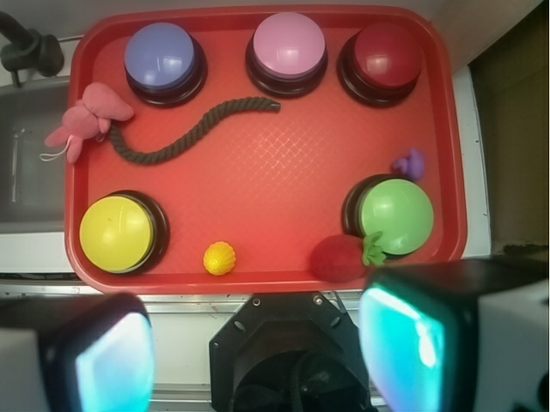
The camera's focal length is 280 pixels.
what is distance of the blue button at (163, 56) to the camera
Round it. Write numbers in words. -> Twenty-seven centimetres
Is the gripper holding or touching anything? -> No, the gripper's fingers are apart with nothing held between them.
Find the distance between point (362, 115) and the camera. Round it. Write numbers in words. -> Thirty-one centimetres
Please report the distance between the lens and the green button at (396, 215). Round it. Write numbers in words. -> Twenty-six centimetres
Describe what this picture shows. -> A robot gripper faces a red tray holding several round coloured buttons, a dark rope and a few small toy-like objects, with part of a grey sink at the left.
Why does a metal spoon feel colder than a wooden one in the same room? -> Metal conducts heat away from your hand faster than wood does.
